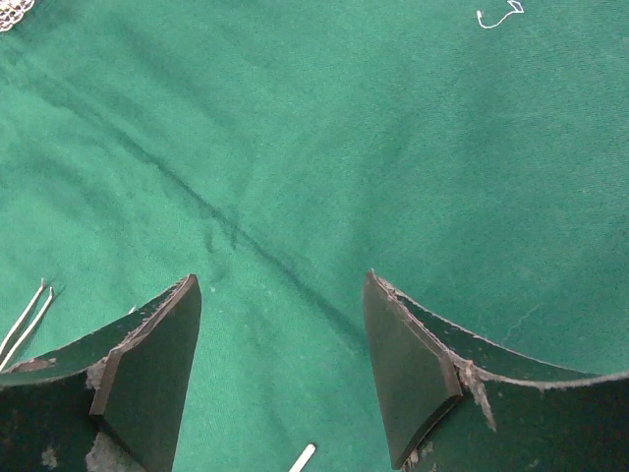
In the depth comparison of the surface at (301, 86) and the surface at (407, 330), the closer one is the surface at (407, 330).
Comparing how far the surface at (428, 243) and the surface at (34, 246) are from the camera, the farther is the surface at (34, 246).
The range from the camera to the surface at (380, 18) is 209 mm.
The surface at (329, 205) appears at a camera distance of 213 mm.
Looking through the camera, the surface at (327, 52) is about 214 mm away.
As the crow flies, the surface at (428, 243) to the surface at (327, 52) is 107 mm.
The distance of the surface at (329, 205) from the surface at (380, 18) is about 94 mm.
